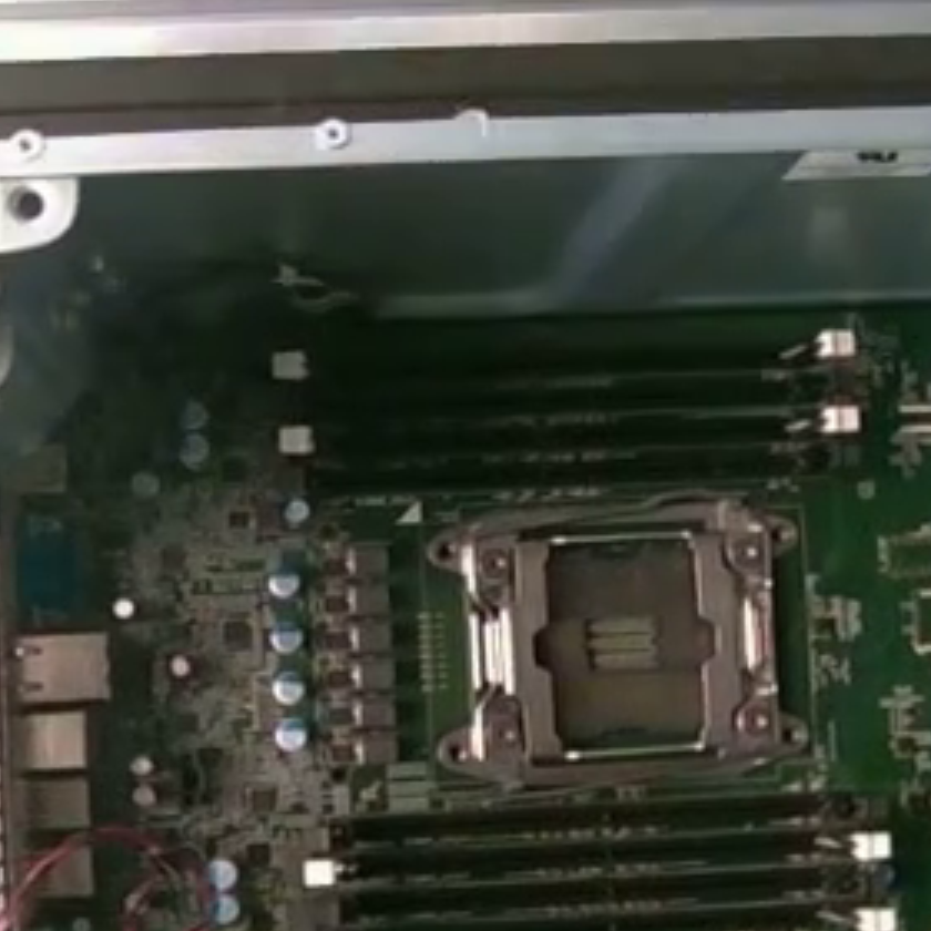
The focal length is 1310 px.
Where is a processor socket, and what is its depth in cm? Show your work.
Pixel: (620, 620)
Edge pixels: (471, 650), (773, 634)
Apparent size = √((773 - 471)² + (650 - 634)²) = 302 px
Real size ≈ 8.3 cm
Depth = focal length × real size / apparent size = 1310 × 8.3 / 302 = 36.0 cm
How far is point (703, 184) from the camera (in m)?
0.262
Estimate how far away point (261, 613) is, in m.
0.358
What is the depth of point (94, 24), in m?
0.380
